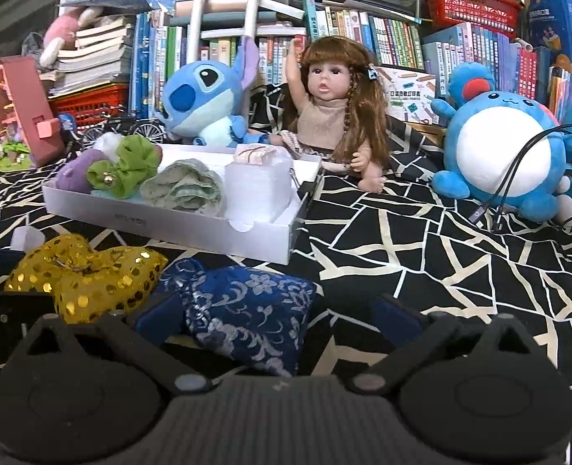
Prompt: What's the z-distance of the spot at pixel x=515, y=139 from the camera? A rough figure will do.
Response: ~31 cm

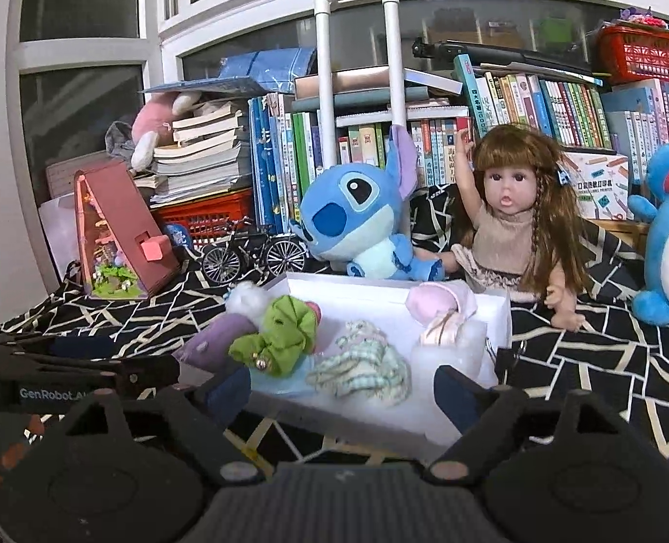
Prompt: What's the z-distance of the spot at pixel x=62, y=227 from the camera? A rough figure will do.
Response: ~59 cm

